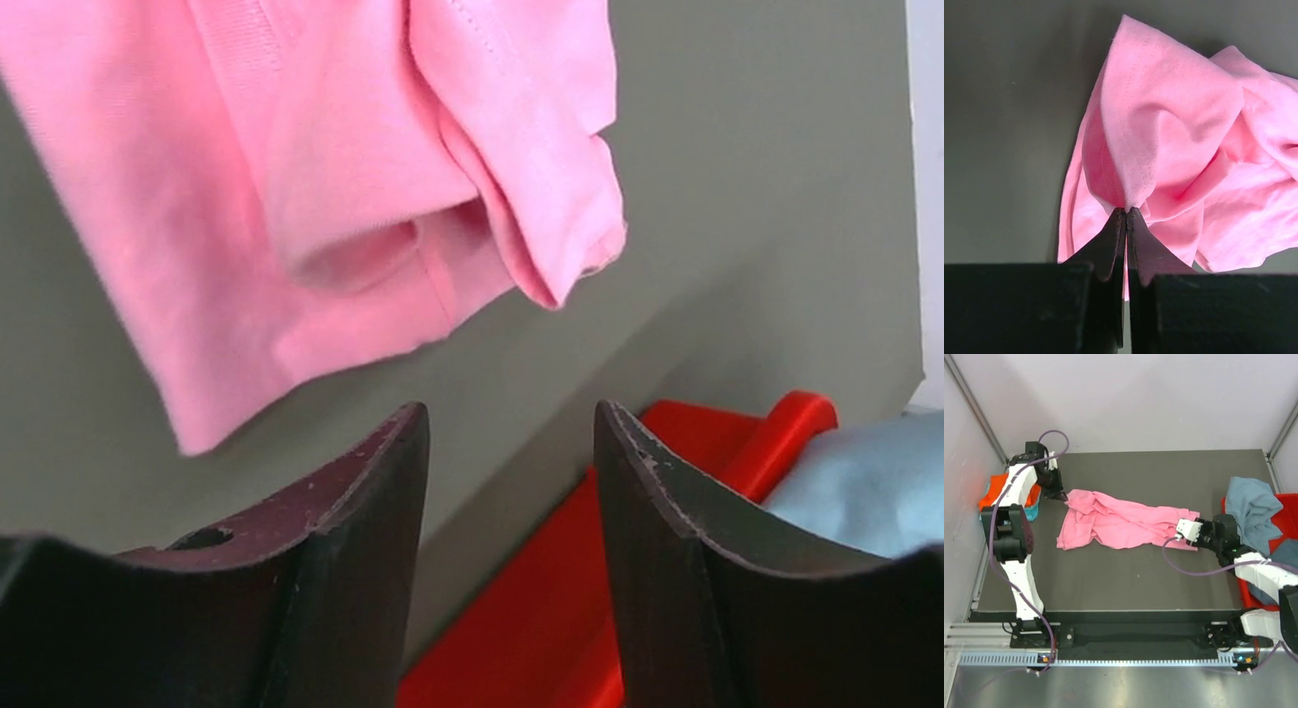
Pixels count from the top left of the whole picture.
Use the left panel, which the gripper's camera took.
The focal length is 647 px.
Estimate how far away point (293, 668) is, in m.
0.06
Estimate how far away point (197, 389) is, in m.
0.15
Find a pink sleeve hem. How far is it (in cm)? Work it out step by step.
Location: (543, 248)
Edges: (58, 193), (620, 193)
Span in pixels = 620 - 58 = 562 px
Real span ≈ 13.9 cm
Distance = focal length · real span / span in pixels = 647 · 13.9 / 562 = 16.0 cm
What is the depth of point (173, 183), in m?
0.15
